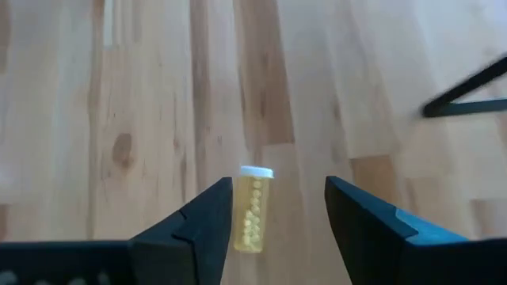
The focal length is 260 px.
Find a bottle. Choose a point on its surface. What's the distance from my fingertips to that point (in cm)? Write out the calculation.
Where the fingertips would meet: at (283, 186), depth ≈ 10.9 cm
Bottle: at (253, 212), depth ≈ 21.0 cm
Ahead = object depth - fingertip depth = 21.0 - 10.9 = 10.1 cm
Right of the fingertips ≈ -1.4 cm
Down from the fingertips ≈ 3.9 cm
Distance = √(ahead² + right² + down²) = √(10.1² + (-1.4)² + 3.9²) = 10.9 cm
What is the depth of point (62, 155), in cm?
22.8
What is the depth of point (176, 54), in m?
0.246
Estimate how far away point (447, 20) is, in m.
0.246
